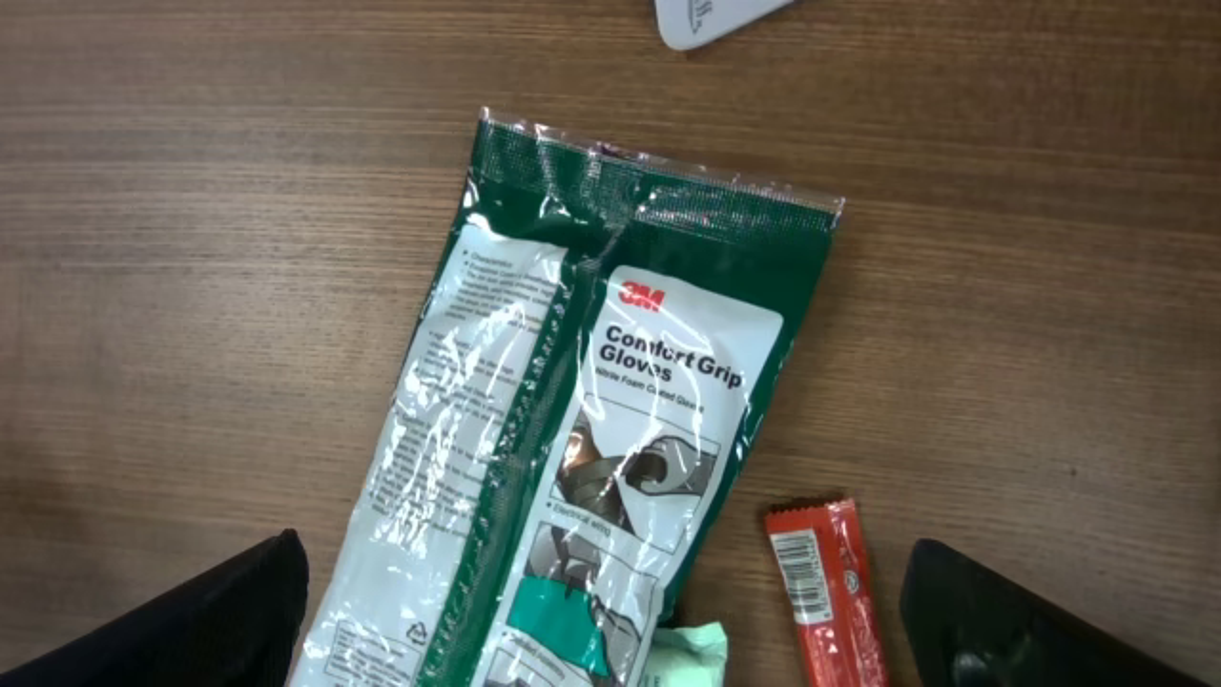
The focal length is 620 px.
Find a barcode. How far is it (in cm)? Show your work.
Position in the image: (794, 544)
Edges: (792, 534), (814, 622)
Apparent size = √((814 - 792)² + (622 - 534)²) = 91 px
Actual size ≈ 3.1 cm
Distance = focal length · actual size / apparent size = 620 · 3.1 / 91 = 21.1 cm
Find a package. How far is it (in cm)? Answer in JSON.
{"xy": [617, 304], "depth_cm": 21.5}
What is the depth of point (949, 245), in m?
0.230
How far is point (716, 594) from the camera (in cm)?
23.4
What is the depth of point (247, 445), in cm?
25.4
